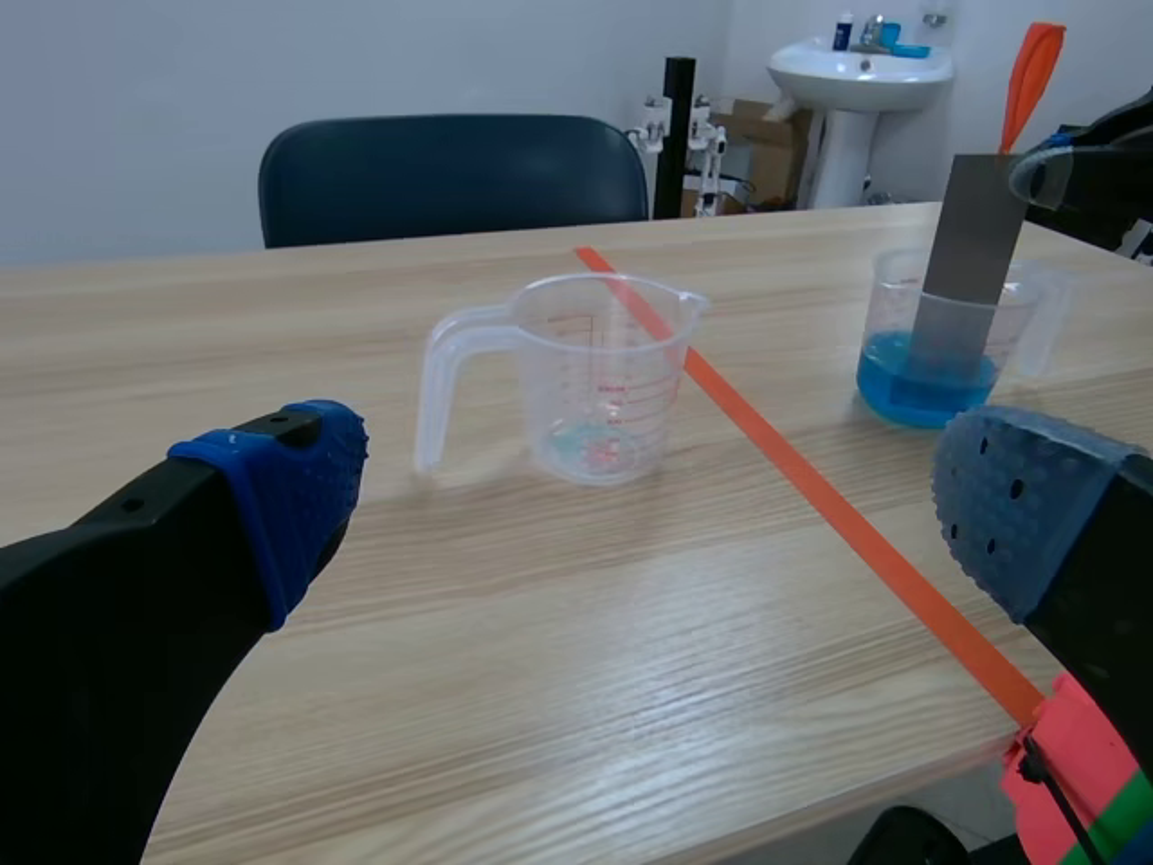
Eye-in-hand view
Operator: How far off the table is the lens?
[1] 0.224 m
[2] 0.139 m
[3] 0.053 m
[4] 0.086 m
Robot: [1] 0.224 m
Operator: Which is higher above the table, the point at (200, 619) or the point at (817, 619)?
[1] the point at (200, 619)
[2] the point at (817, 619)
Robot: [1] the point at (200, 619)
